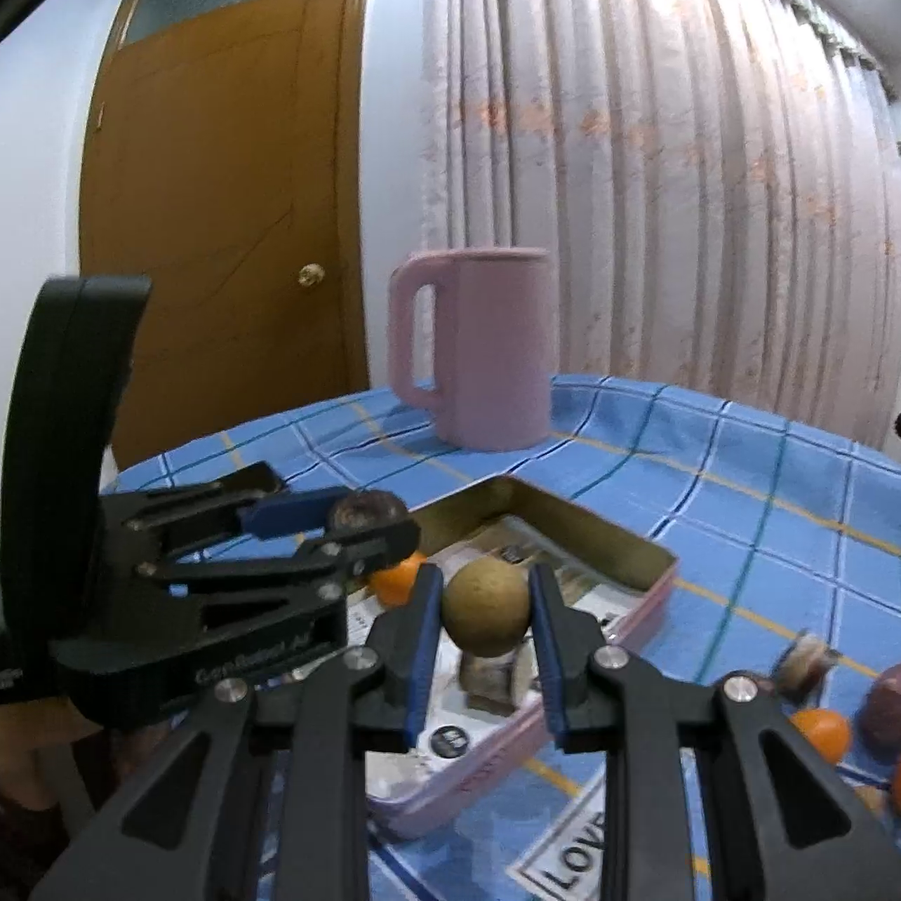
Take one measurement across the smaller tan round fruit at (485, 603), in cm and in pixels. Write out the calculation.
True size: about 2.7 cm
Endpoints: (485, 556), (485, 657)
Apparent size = 657 - 556 = 101 px
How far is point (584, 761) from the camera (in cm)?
15.6
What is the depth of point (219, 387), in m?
0.939
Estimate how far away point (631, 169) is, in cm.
92.3
